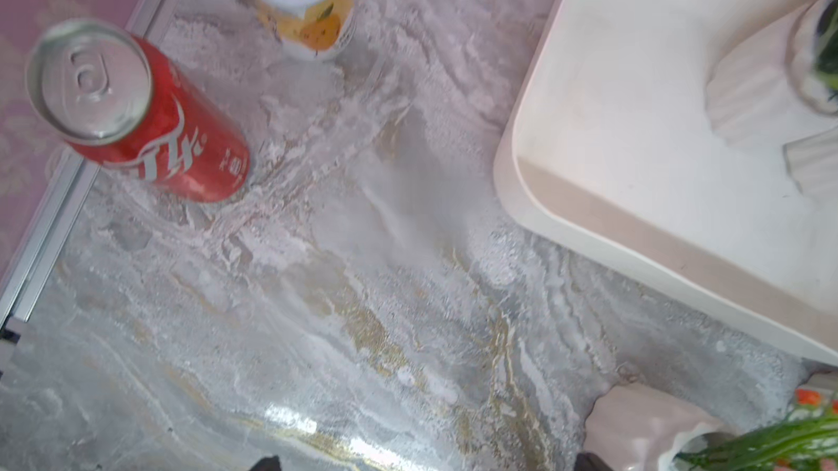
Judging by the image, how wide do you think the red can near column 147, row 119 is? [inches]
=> The width of the red can near column 147, row 119 is 2.3 inches.
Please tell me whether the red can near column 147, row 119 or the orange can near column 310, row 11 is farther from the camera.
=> Between the red can near column 147, row 119 and the orange can near column 310, row 11, the object deeper in the scene is the orange can.
